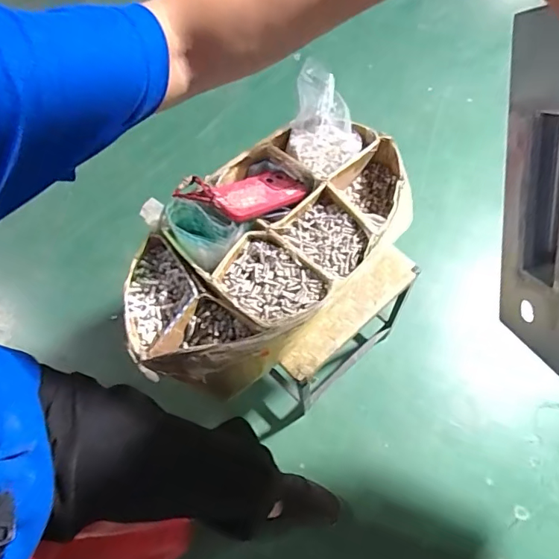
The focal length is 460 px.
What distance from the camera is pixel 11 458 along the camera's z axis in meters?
0.399

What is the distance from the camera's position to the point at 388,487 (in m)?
0.989

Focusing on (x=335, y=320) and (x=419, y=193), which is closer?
(x=335, y=320)

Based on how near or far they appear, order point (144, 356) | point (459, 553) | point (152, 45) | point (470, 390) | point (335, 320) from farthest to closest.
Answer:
point (470, 390) → point (459, 553) → point (335, 320) → point (144, 356) → point (152, 45)

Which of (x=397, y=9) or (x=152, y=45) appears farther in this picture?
(x=397, y=9)

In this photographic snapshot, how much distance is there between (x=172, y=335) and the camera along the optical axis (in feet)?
2.344

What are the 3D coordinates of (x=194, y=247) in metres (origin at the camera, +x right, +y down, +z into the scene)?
(-0.131, -0.050, 0.703)

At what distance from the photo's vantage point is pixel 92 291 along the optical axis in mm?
1226

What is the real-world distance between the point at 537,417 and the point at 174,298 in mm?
857

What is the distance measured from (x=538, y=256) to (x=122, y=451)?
505 mm

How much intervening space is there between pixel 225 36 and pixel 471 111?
4.231 ft

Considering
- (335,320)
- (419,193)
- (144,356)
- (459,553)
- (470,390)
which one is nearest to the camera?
(144,356)

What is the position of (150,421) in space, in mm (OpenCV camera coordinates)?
(-156, 172, 556)

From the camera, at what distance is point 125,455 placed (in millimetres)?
531

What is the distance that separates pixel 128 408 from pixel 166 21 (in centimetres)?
42.4

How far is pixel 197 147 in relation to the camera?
1.334 metres

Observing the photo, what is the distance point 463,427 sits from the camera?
1.038m

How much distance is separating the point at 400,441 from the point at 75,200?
42.94 inches

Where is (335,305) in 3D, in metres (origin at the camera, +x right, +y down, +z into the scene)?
(0.097, 0.044, 0.787)

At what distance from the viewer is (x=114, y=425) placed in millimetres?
534

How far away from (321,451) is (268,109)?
982 millimetres

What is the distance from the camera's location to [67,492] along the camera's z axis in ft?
1.657

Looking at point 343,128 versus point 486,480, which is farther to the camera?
point 486,480
